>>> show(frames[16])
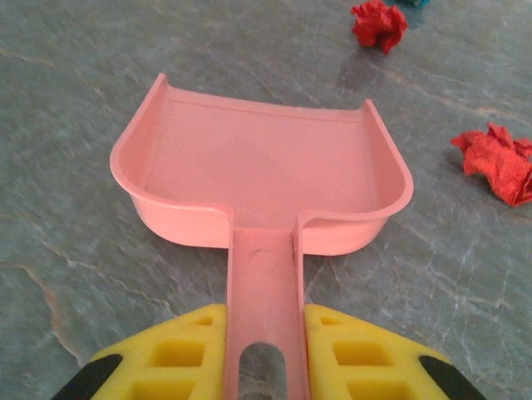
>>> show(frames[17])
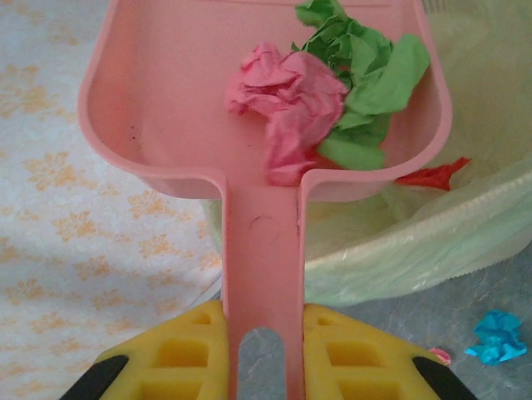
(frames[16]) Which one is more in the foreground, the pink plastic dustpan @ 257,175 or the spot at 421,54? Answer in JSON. {"value": "pink plastic dustpan @ 257,175"}
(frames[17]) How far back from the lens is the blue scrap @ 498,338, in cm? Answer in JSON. {"value_cm": 34.2}
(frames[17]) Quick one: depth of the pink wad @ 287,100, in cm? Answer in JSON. {"value_cm": 12.9}
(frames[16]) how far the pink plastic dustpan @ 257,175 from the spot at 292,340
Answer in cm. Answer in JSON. {"value_cm": 11.4}
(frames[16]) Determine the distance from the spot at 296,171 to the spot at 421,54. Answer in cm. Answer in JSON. {"value_cm": 20.5}
